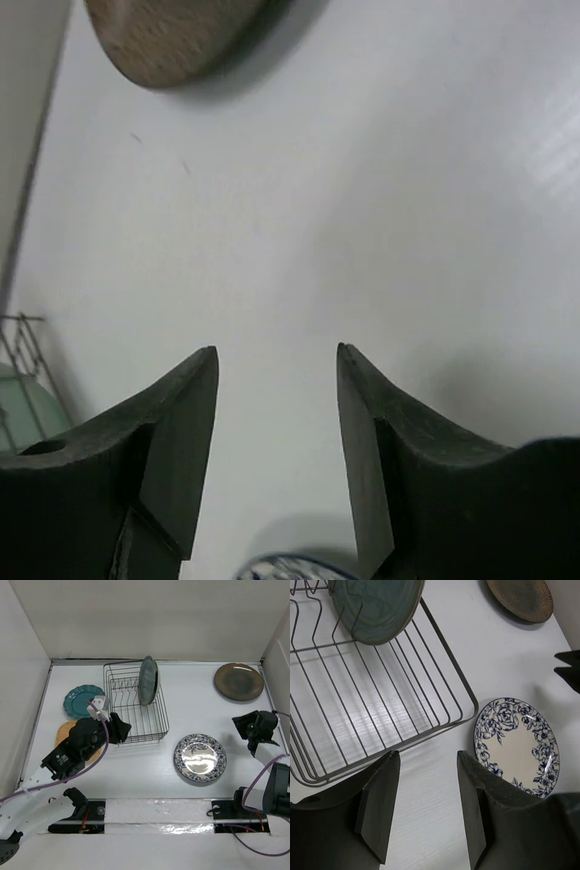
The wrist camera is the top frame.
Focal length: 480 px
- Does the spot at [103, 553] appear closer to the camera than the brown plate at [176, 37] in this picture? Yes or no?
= Yes.
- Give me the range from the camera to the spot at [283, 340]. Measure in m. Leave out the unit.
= 0.251
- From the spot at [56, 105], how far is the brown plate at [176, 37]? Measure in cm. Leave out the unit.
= 23.1
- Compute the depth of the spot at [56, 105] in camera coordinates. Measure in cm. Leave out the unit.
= 43.4
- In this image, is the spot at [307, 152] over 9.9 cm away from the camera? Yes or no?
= Yes.
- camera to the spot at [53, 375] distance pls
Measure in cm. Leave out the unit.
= 51.7
